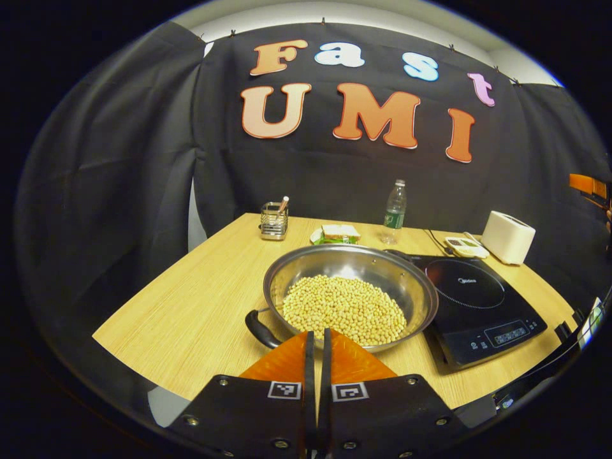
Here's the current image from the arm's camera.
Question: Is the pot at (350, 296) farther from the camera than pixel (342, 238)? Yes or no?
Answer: No

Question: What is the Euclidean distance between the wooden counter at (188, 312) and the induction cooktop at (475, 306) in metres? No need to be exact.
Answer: 0.51 m

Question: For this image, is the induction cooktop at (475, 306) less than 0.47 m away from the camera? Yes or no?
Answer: Yes

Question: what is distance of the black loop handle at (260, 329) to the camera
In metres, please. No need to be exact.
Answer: 0.21 m

